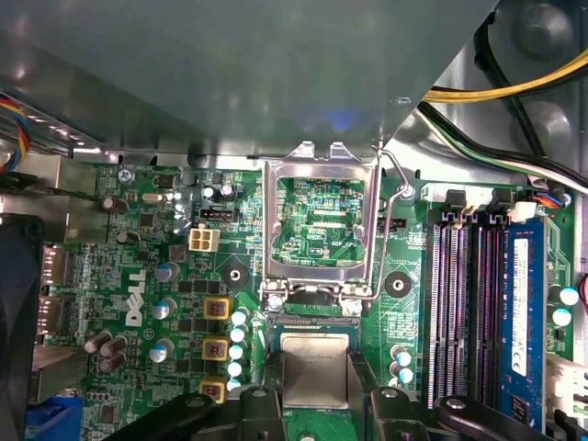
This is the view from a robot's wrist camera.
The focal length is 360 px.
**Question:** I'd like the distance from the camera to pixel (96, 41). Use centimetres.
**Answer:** Approx. 8.2 centimetres.

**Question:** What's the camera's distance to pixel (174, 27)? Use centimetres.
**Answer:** Approx. 7.5 centimetres.

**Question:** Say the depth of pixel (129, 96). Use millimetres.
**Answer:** Approx. 114 millimetres.

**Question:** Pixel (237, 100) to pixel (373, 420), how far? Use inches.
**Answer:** Approx. 4.0 inches.

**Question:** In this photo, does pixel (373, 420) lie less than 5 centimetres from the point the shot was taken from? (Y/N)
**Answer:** N.

